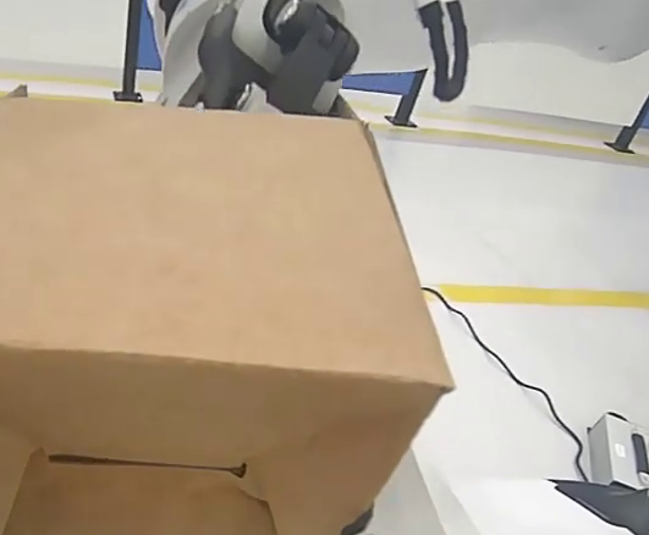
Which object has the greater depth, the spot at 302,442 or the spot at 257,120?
spot at 257,120
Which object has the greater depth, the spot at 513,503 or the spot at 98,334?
spot at 513,503
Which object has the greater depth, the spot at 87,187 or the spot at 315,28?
spot at 315,28
